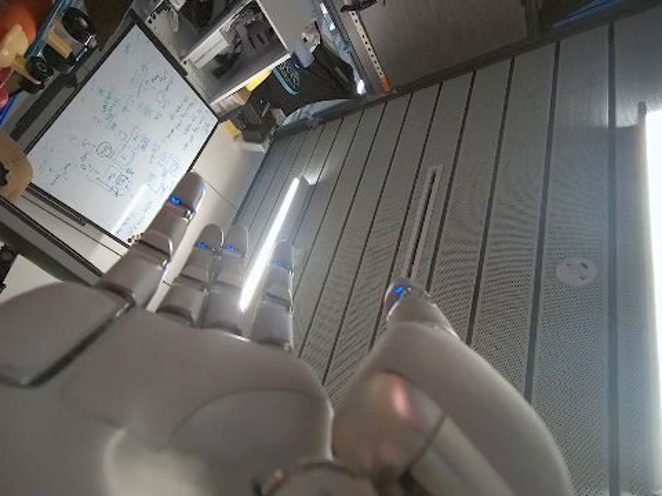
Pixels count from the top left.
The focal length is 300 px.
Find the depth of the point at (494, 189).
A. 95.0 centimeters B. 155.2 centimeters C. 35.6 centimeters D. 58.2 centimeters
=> B
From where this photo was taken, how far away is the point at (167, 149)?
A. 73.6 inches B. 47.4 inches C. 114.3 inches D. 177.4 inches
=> A
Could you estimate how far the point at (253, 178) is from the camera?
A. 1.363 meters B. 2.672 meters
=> B
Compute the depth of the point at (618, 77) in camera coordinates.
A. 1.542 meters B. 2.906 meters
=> A
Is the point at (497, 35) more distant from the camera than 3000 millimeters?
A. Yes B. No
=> B
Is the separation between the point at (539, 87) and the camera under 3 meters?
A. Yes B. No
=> A
